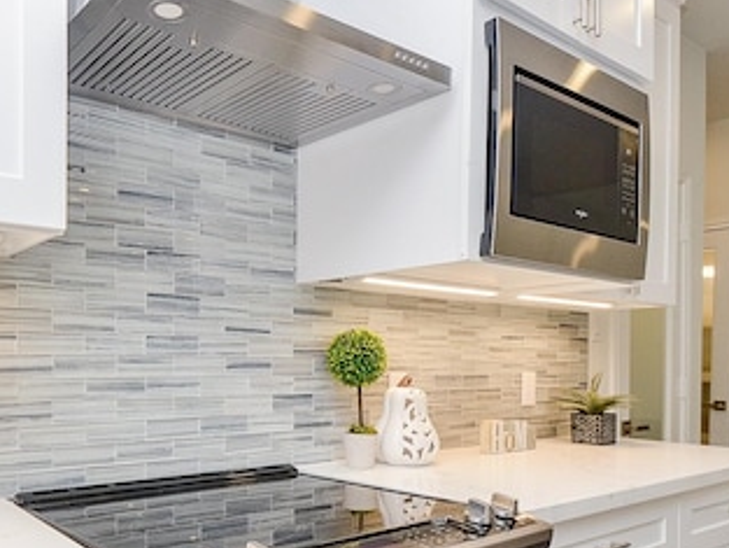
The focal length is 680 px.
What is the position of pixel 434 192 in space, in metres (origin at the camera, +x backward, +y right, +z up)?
(-1.58, 0.14, 0.17)

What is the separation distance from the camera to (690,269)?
11.6 ft

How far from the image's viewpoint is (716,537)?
6.78 ft

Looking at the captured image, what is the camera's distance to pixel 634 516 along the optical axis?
1.73 meters

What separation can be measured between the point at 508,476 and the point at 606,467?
0.39 meters

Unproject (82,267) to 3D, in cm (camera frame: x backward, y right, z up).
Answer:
(-138, -61, 2)

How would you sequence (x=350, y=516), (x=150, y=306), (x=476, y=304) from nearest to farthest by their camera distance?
(x=350, y=516) → (x=150, y=306) → (x=476, y=304)

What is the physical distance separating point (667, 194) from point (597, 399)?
711mm

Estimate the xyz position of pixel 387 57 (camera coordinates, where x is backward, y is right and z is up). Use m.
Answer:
(-1.39, 0.03, 0.41)

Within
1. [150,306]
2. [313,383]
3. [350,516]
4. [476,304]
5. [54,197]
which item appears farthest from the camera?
[476,304]

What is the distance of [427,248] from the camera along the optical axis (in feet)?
5.18

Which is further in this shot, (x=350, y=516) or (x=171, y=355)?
(x=171, y=355)

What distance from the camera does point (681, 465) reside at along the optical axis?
2.09 m

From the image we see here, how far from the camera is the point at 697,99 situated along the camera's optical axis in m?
3.78

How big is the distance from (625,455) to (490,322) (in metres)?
0.58

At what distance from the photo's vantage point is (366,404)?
1.98 m

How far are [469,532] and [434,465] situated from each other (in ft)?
2.24

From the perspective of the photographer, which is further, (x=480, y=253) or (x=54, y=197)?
(x=480, y=253)

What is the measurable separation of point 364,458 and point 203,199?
2.57 feet

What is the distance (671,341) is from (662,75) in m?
1.41

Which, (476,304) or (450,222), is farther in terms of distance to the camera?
(476,304)

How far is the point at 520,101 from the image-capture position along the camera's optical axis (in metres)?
1.65

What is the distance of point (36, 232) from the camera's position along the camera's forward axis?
1037 mm
